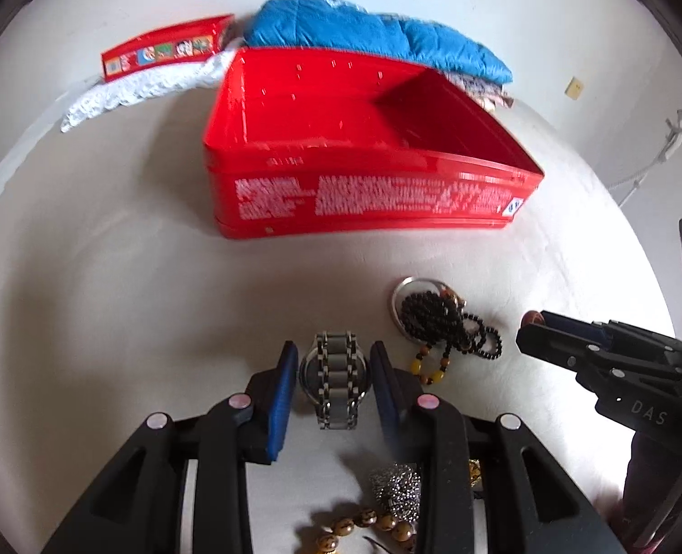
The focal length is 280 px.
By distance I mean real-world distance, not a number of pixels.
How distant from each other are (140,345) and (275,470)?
97 millimetres

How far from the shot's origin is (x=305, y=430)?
11.8cm

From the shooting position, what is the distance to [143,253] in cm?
14.8

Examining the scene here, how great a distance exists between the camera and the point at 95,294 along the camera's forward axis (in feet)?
0.415

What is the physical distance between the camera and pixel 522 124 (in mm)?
442

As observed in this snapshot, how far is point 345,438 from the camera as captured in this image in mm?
119

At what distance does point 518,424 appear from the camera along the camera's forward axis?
0.061 meters

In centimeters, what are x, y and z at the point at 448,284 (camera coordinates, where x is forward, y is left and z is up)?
(17.7, -7.1, -0.5)

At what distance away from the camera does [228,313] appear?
5.55 inches

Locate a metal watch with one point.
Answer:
(335, 377)

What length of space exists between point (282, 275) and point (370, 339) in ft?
0.202

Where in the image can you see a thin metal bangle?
[401, 294]

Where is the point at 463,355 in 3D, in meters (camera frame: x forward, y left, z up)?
(0.152, -0.074, -0.047)

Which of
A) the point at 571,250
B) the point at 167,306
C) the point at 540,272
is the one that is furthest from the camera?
the point at 571,250

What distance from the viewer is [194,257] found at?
154mm

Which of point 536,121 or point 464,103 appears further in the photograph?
point 536,121

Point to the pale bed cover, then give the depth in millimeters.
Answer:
(105, 302), 126 millimeters

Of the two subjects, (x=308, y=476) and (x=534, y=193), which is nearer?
(x=308, y=476)

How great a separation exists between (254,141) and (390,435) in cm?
24.6

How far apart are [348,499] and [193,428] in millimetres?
85
